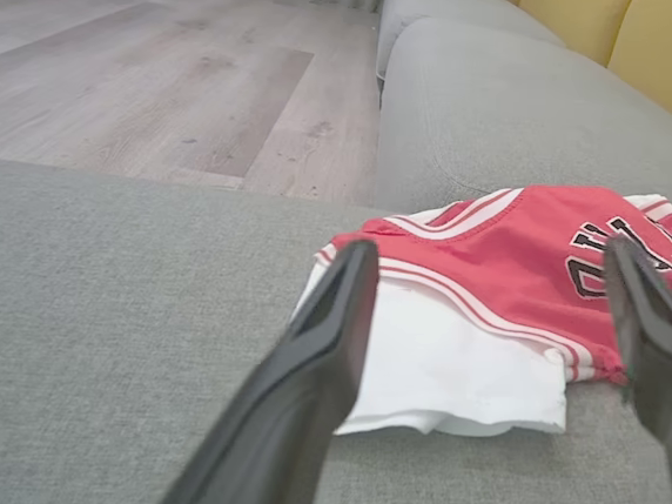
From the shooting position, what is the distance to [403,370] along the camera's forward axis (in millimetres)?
246

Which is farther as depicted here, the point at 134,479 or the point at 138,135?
the point at 138,135

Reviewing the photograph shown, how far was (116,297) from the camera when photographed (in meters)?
0.291

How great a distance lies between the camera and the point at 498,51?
1116mm

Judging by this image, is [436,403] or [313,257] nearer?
[436,403]

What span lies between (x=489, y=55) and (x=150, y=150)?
0.736m

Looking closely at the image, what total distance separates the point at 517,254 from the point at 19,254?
25.3 centimetres

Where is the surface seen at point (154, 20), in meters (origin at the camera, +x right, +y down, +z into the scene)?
(-0.660, -0.863, 2.292)

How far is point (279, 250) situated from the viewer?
34.3cm

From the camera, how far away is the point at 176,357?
25.8cm

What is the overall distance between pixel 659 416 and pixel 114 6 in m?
2.671

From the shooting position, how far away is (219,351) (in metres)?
0.263

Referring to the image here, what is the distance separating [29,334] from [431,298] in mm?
170

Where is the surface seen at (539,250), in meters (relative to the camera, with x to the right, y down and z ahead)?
(0.117, 0.000, 0.320)

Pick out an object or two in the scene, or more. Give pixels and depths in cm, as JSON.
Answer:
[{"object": "garment", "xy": [557, 280], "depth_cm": 30.7}]

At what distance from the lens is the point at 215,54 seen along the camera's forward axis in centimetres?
205.3

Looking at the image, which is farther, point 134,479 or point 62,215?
point 62,215

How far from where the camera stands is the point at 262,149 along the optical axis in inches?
55.69
